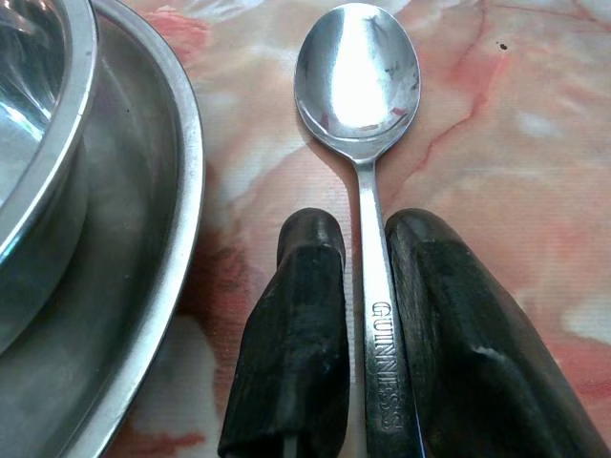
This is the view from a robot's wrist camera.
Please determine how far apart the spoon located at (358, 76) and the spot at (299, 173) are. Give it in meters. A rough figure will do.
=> ~0.04 m
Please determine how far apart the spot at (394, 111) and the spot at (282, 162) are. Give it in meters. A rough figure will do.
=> ~0.04 m
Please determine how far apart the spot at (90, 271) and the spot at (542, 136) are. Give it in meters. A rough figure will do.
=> ~0.14 m
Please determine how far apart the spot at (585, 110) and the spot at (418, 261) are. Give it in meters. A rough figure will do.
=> ~0.10 m
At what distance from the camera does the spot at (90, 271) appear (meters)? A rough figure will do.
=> ~0.10 m
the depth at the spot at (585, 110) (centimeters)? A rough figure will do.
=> ~12 cm
